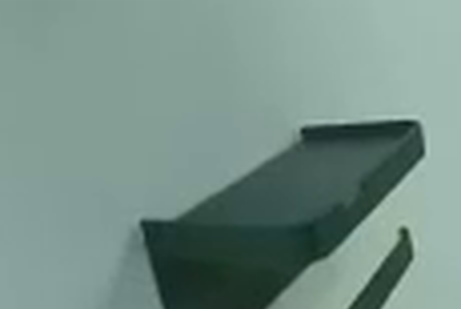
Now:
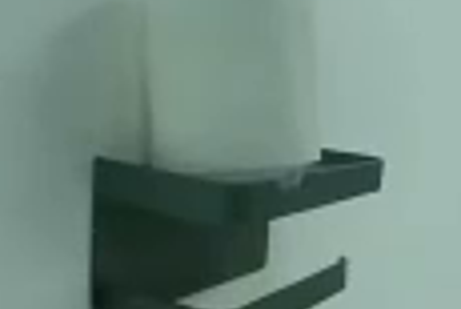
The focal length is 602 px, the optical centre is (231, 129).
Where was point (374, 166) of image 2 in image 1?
[412, 137]
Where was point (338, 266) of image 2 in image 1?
[399, 243]
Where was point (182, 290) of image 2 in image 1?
out of view
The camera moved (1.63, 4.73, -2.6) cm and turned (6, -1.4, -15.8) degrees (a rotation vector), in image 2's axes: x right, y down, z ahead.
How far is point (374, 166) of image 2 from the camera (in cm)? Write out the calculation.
Match in image 1: (412, 137)
Lens distortion: small
With the camera's turn undone = (412, 137) rotated by (-6, 1.4, 15.8) degrees = (412, 252)
Parallax in y = 252 - 166 = 86 px
Pixels from centre = 252 - 129 = 123 px
Depth = (focal length * move down - pixels from centre * move ahead) / parallax = (602 * 4.73 - 123 * (-2.6)) / 86 = (2847.46 - (-319.8)) / 86 = 3167.26 / 86 = 36.8 cm
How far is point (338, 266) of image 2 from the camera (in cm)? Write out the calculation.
Match in image 1: (399, 243)
Lens distortion: small
With the camera's turn undone = (399, 243) rotated by (-6, 1.4, 15.8) degrees = (372, 356)
Parallax in y = 356 - 266 = 90 px
Pixels from centre = 356 - 129 = 227 px
Depth = (focal length * move down - pixels from centre * move ahead) / parallax = (602 * 4.73 - 227 * (-2.6)) / 90 = (2847.46 - (-590.2)) / 90 = 3437.66 / 90 = 38.2 cm
